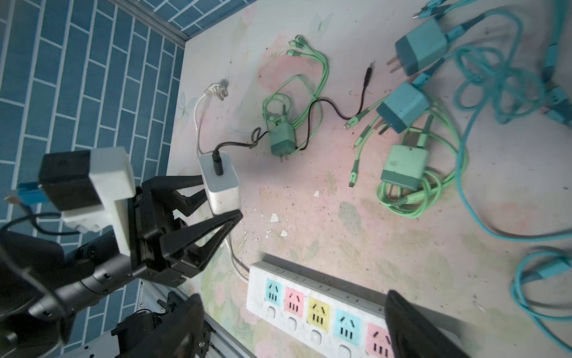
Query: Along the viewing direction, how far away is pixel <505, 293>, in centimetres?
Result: 20 cm from the camera.
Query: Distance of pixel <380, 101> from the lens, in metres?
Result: Approximately 0.29 m.
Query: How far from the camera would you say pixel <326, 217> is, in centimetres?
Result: Close to 32 cm.
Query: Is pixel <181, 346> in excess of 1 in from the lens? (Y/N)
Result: Y.
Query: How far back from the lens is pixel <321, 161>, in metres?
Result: Pixel <321, 161> sits about 0.34 m away.
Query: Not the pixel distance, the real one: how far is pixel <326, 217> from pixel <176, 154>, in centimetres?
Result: Looks like 55 cm.
